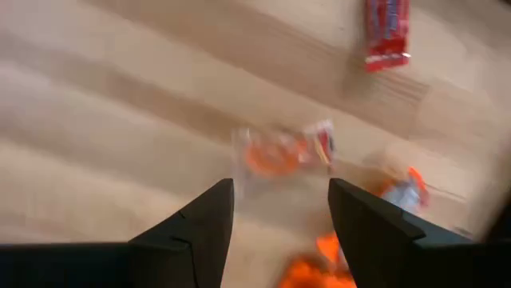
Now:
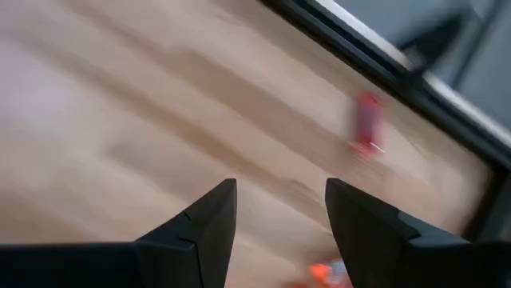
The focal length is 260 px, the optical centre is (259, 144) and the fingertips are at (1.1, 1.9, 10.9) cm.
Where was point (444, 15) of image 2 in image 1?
out of view
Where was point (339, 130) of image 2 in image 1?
[348, 39]
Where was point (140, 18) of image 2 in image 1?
out of view
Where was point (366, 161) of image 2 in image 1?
[391, 81]
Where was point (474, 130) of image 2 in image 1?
out of view
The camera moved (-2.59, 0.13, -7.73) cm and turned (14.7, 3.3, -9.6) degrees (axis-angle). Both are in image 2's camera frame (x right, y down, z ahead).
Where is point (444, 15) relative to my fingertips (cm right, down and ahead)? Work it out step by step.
Same point in image 1: out of view, so can't triangulate
Estimated depth ~ 24.1 cm
Right of the camera ~ 17.3 cm
Down from the camera ~ -12.1 cm
From the fingertips = (right, down, depth) - fingertips = (17.3, -12.1, 24.1) - (1.1, 1.9, 10.9) = (16.2, -14.0, 13.2) cm
Between the fingers? no
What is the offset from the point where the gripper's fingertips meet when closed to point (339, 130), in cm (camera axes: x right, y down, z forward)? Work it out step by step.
Same point in image 1: (348, 39)
Lens distortion: small
With the camera's turn undone = (348, 39) rotated by (-14.7, -3.3, 9.6) degrees = (337, 125)
Shift in y = 125 - 130 = -5 px, too small to triangulate
Estimated depth ~ 24.7 cm
Right of the camera = (x - centre x) * depth / focal length = (339 - 259) * 24.7 / 260 = 7.6 cm
Down from the camera = (y - centre y) * depth / focal length = (130 - 144) * 24.7 / 260 = -1.3 cm
From the fingertips = (right, down, depth) - fingertips = (7.6, -1.3, 24.7) - (1.1, 1.9, 10.9) = (6.5, -3.2, 13.8) cm
Between the fingers? no
